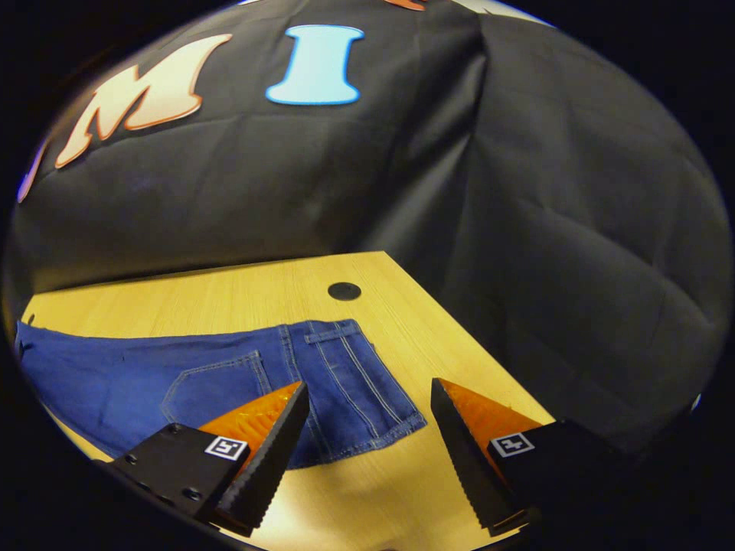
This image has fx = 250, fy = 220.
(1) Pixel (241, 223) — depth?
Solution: 14.6 inches
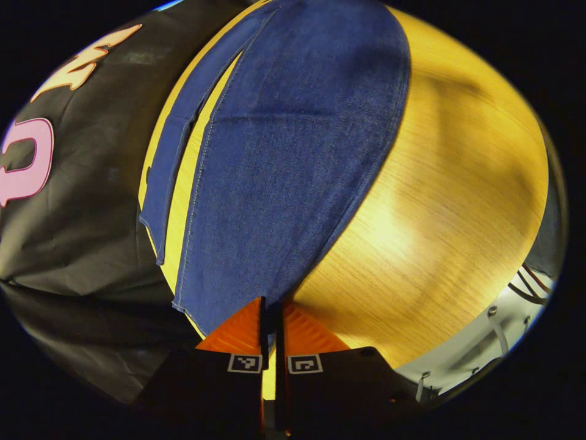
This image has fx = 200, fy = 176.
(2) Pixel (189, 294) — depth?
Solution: 8.7 inches
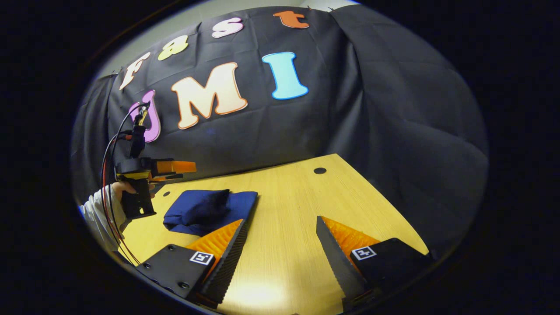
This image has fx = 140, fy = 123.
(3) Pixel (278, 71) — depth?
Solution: 20.5 inches
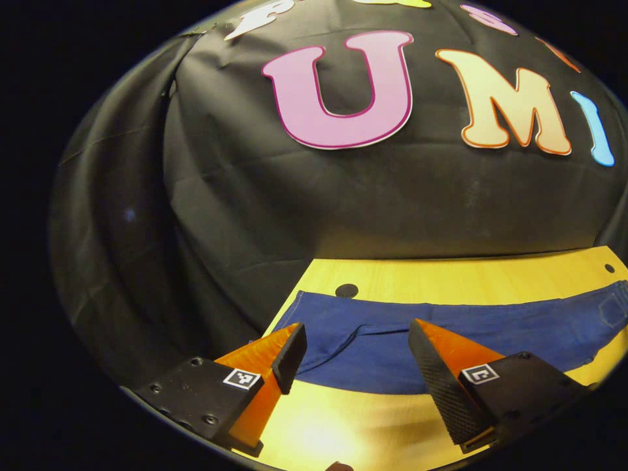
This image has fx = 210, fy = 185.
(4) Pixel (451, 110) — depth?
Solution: 9.9 inches
